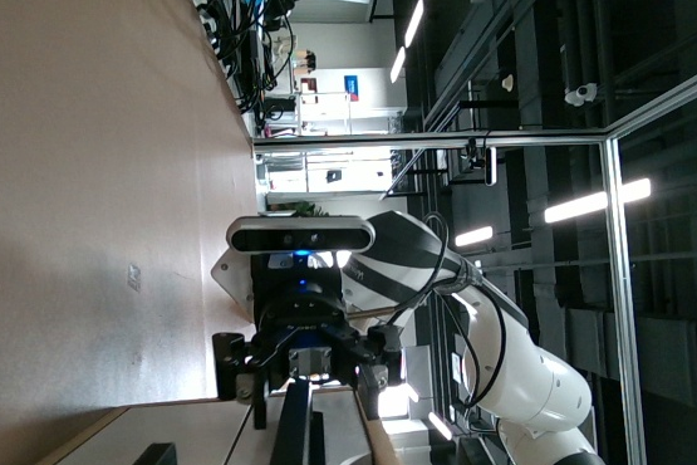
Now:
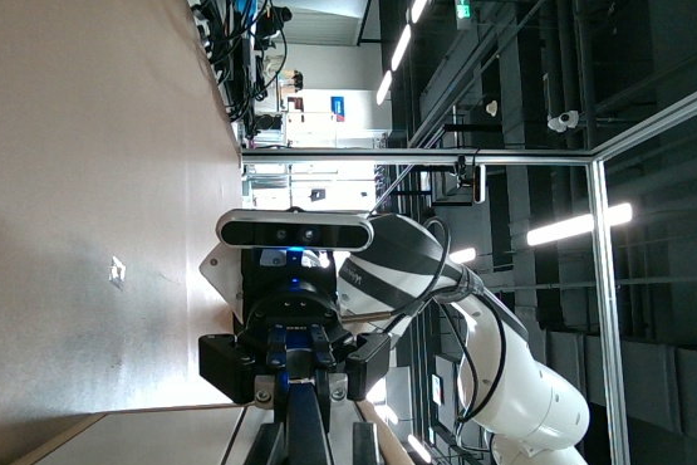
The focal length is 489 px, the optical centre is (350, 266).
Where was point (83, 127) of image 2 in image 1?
[96, 145]
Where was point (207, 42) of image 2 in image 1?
[214, 38]
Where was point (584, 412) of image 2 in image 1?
[586, 396]
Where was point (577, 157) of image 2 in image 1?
[590, 136]
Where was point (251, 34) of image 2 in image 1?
[259, 25]
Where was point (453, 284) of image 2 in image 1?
[453, 276]
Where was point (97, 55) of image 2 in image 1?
[106, 74]
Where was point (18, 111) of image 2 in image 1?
[37, 140]
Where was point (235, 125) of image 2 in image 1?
[246, 115]
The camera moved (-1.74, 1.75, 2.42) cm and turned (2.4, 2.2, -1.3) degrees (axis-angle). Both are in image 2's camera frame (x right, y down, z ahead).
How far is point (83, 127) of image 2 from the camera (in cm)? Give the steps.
Same point in image 1: (96, 145)
Lens distortion: small
Corrected for the turn = (96, 145) rotated by (-2.4, -2.2, 1.3) degrees = (77, 158)
Shift in y = 158 − 127 = 31 px
Pixels from centre = 158 − 266 = -108 px
Depth = (focal length × move down − pixels from centre × move ahead) / shift = (489 × 1.75 − (-108) × 2.42) / 31 = (855.75 − (-261.36)) / 31 = 1117.11 / 31 = 36.0 cm
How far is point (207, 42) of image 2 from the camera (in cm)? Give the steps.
Same point in image 1: (214, 38)
Lens distortion: small
Corrected for the turn = (214, 38) rotated by (-2.4, -2.2, 1.3) degrees = (201, 57)
Shift in y = 57 − 42 = 15 px
Pixels from centre = 57 − 266 = -209 px
Depth = (focal length × move down − pixels from centre × move ahead) / shift = (489 × 1.75 − (-209) × 2.42) / 15 = (855.75 − (-505.78)) / 15 = 1361.53 / 15 = 90.8 cm
